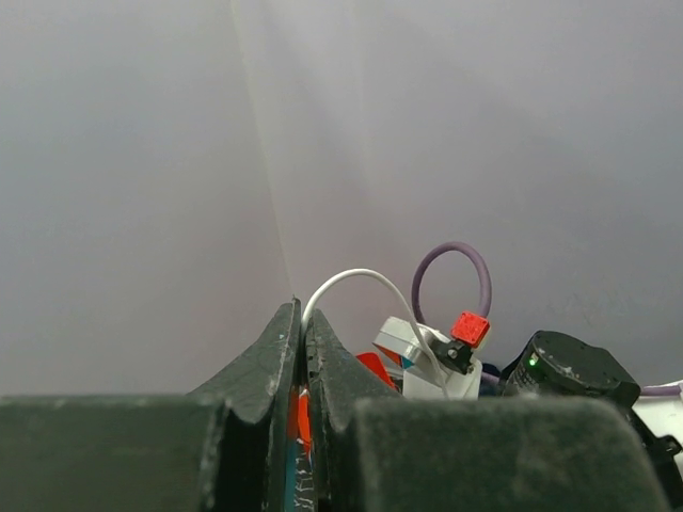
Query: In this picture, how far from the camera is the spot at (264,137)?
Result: 89.5 centimeters
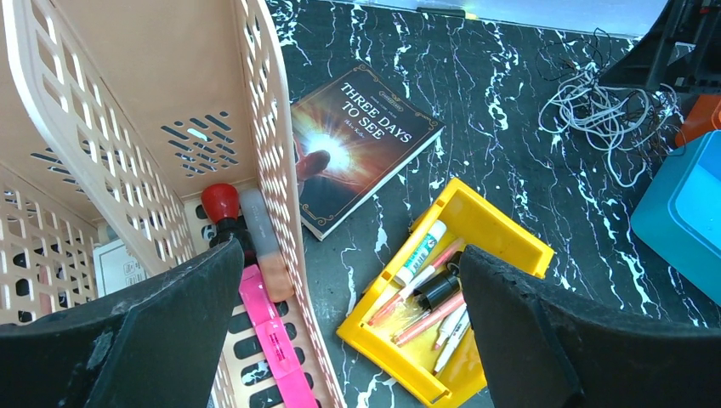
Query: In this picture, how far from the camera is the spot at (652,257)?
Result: 45.9 centimeters
